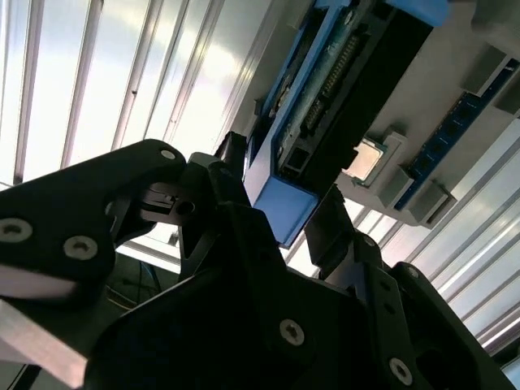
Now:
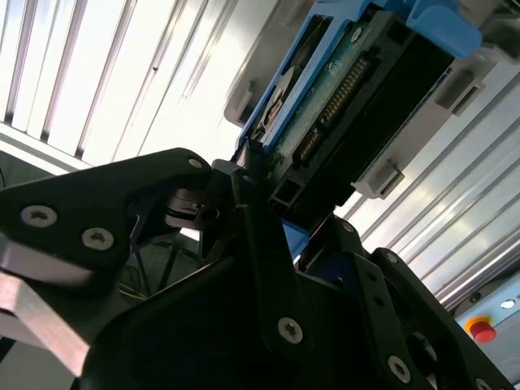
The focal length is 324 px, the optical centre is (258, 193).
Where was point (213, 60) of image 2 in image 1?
[202, 75]
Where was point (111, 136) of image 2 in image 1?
hidden
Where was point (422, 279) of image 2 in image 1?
[475, 308]
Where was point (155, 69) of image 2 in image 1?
[134, 93]
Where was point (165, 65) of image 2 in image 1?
[145, 88]
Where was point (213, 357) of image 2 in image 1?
on the gripper
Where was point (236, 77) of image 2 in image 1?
[233, 93]
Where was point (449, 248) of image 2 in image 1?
[510, 272]
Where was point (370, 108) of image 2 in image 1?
moved
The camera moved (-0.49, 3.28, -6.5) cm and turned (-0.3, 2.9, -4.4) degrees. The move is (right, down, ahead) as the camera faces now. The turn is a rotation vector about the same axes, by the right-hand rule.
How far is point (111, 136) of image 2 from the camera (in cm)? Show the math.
Same point in image 1: hidden, so can't triangulate
Depth by eye ≈ 36.4 cm
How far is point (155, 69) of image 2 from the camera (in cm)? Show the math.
Same point in image 1: (134, 93)
Lens distortion: small
Corrected for the turn = (134, 93) rotated by (0.3, -2.9, 4.4) degrees = (123, 79)
Parallax in x = 123 − 155 = -32 px
Pixels from centre = 123 − 258 = -135 px
Depth = (focal length × move right − pixels from centre × move ahead) / parallax = (324 × (-0.49) − (-135) × (-6.5)) / (-32) = (-158.76 − 877.5) / (-32) = -1036.26 / (-32) = 32.4 cm
